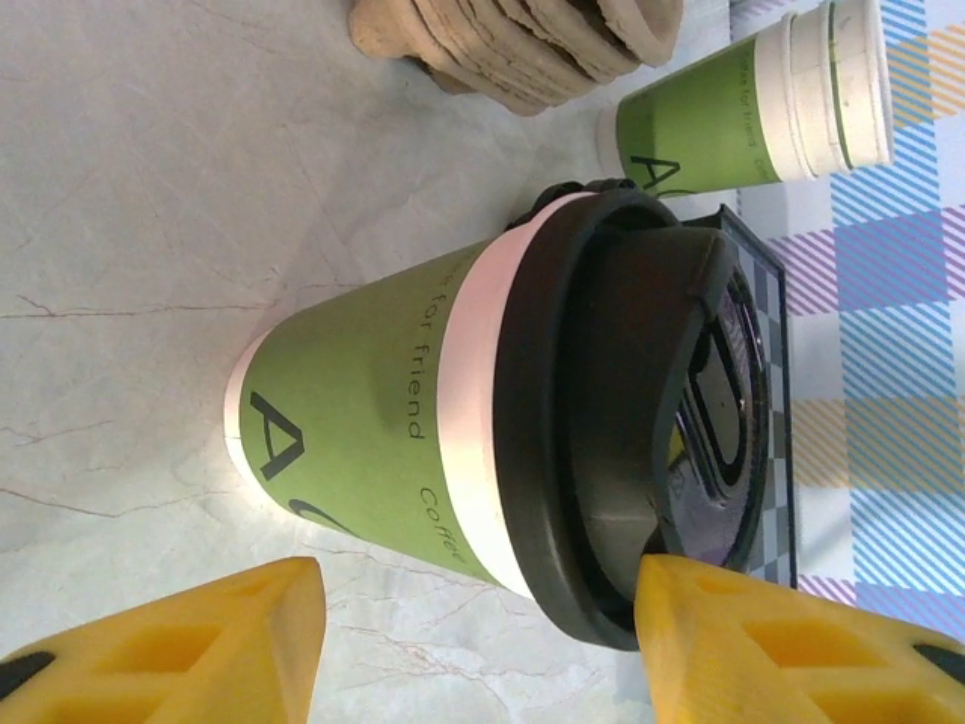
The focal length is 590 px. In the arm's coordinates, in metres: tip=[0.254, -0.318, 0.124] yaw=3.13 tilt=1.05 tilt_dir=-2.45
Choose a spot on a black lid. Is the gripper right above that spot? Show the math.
Black lid: at (621, 293)
Spot straight below the gripper: (479, 588)
Error right in the image ≈ 0.005 m
Error up in the image ≈ 0.045 m
Image right, in the arm's axes = (cos(yaw), sin(yaw)) = (cos(3.13), sin(3.13)) = (-1.000, 0.012)
Image up, in the arm's axes = (-sin(yaw), cos(yaw)) = (-0.012, -1.000)
Move = error right × image right + error up × image up = 0.005 × (-1.000, 0.012) + 0.045 × (-0.012, -1.000) = (-0.006, -0.045) m
Target = tip + move = (0.254, -0.318) + (-0.006, -0.045) = (0.248, -0.363) m
Distance to move = √((-0.006)² + (-0.045)²) = 0.045 m
Lined up (within 0.02 m)? 0.045 ≥ 0.02, so no
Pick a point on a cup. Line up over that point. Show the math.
Cup: at (528, 411)
Spot straight below the gripper: (479, 588)
Error right in the image ≈ -0.005 m (as if seen from straight overhead; perspective puts the point's pixel right of the landing spot)
Error up in the image ≈ 0.027 m
Image right, in the arm's axes = (cos(yaw), sin(yaw)) = (cos(3.13), sin(3.13)) = (-1.000, 0.012)
Image up, in the arm's axes = (-sin(yaw), cos(yaw)) = (-0.012, -1.000)
Move = error right × image right + error up × image up = -0.005 × (-1.000, 0.012) + 0.027 × (-0.012, -1.000) = (0.005, -0.027) m
Target = tip + move = (0.254, -0.318) + (0.005, -0.027) = (0.259, -0.345) m
Distance to move = √(0.005² + (-0.027)²) = 0.027 m
Lined up already (within 0.02 m)? 0.027 ≥ 0.02, so no
